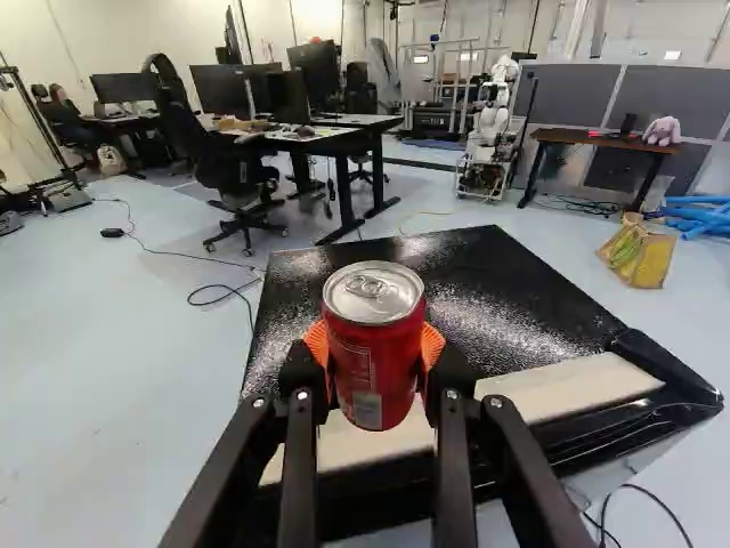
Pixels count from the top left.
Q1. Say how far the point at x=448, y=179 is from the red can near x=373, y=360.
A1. Approximately 12.4 feet

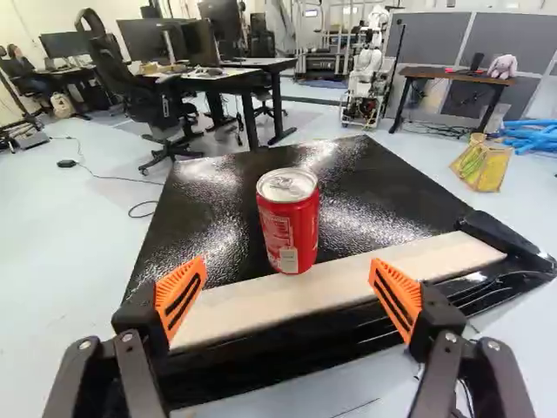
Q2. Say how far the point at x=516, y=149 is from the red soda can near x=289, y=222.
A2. Approximately 10.6 feet

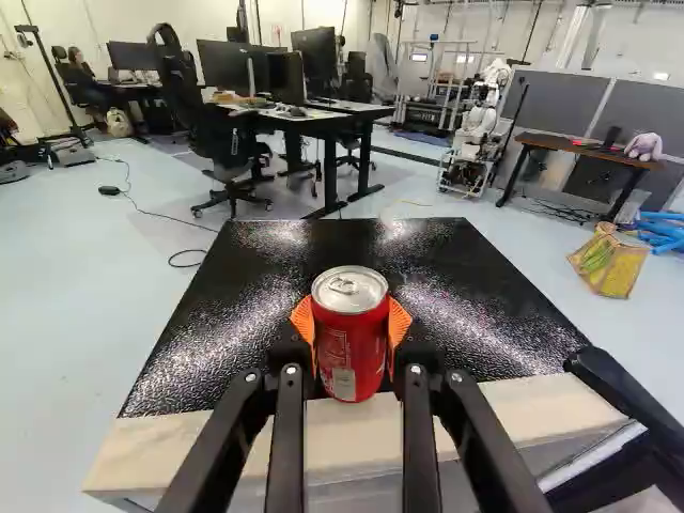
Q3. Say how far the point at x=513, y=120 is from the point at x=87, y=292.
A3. Approximately 12.2 feet

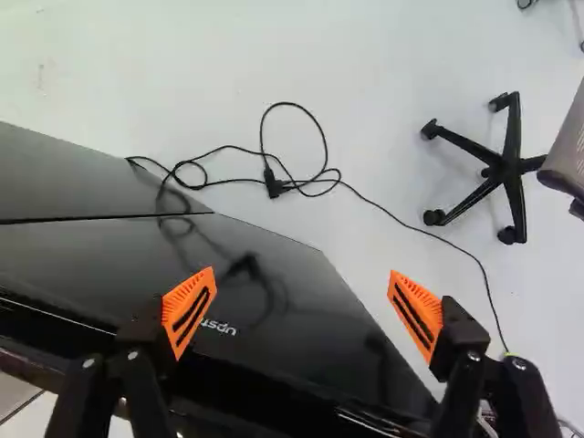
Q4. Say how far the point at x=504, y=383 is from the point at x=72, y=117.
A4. Approximately 4.5 feet

